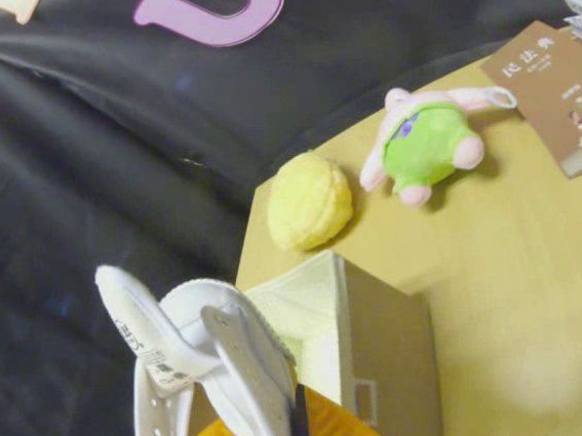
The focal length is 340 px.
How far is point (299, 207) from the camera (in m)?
0.501
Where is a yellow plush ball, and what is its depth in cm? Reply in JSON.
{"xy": [309, 208], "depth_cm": 49.2}
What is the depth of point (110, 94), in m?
0.746
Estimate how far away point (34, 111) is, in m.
0.678
